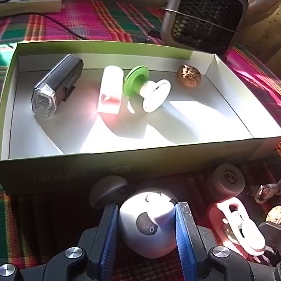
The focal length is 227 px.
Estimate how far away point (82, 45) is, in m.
0.21
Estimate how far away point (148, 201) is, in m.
0.12
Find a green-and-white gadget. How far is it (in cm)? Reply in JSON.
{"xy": [146, 85], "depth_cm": 19.4}
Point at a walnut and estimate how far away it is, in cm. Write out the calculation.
Location: (188, 74)
Edges: (176, 72), (201, 81)
Size in the image = sqrt((201 - 176)^2 + (81 - 72)^2) = 27 px
Actual size ≈ 3.0 cm
Distance = focal length * actual size / size in the image = 227 * 3.0 / 27 = 25.2 cm
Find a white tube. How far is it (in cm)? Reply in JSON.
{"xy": [109, 89], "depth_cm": 18.1}
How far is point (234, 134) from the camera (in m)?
0.23
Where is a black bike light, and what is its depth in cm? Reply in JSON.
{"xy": [58, 89], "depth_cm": 16.4}
